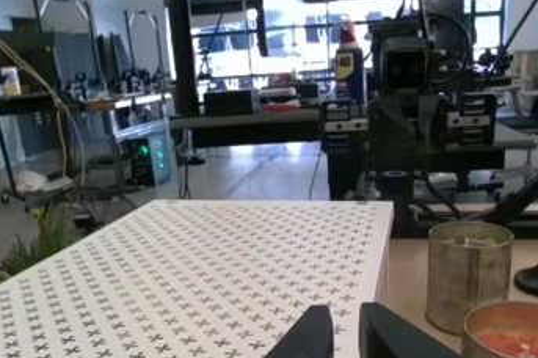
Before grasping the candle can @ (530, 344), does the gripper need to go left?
no

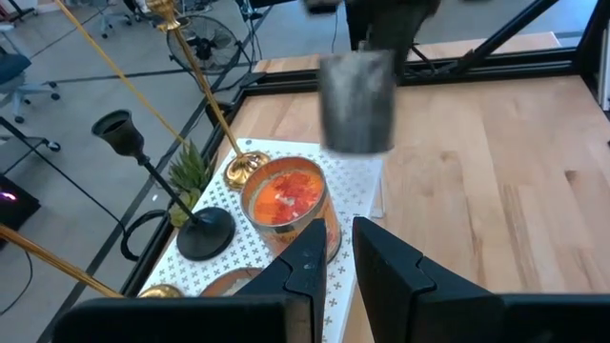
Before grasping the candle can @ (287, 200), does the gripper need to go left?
yes

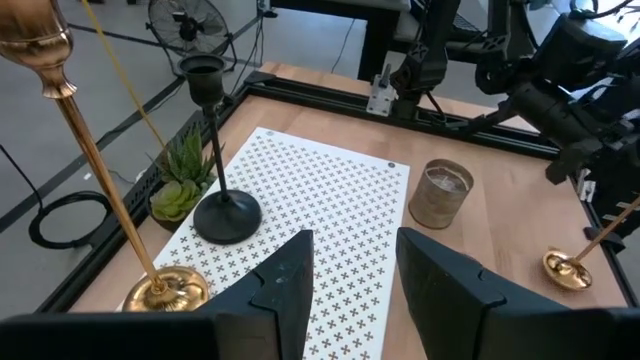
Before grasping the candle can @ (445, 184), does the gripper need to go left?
no

